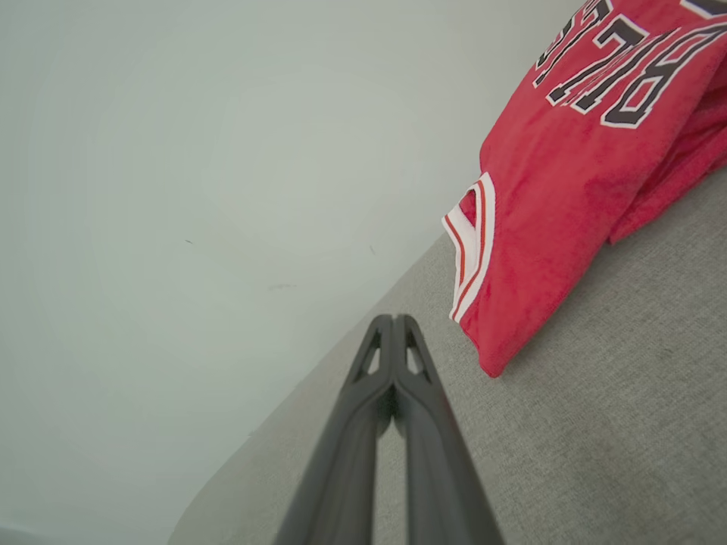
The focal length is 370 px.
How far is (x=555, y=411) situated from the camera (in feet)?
0.575

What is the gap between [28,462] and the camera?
0.865 m

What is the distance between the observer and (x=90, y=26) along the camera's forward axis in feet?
1.809

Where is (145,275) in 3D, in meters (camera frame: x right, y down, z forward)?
(-0.385, 0.008, 0.691)

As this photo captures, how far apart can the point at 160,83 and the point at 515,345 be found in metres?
0.620

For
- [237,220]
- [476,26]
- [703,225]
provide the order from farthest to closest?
[237,220], [476,26], [703,225]

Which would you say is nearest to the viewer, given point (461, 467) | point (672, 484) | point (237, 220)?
point (461, 467)

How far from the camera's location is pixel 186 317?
2.371 feet

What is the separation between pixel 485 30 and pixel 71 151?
2.121ft

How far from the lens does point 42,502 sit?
92.1 centimetres

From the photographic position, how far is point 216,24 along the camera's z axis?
54.9 centimetres

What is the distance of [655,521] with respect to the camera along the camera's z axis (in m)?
0.119

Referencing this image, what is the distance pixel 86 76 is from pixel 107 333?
0.438 metres

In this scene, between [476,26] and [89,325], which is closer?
[476,26]

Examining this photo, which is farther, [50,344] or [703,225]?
[50,344]

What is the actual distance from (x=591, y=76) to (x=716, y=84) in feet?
0.222

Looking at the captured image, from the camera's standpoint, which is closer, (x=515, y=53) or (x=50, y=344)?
(x=515, y=53)

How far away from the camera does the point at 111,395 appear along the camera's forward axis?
79.3cm

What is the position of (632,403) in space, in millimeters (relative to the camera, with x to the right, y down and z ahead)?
(119, 58, 150)

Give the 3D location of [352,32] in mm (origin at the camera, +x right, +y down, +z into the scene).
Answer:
(-15, -336, 547)

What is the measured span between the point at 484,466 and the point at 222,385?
2.315 feet

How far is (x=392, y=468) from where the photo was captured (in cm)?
24.7

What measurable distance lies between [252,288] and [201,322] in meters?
0.128
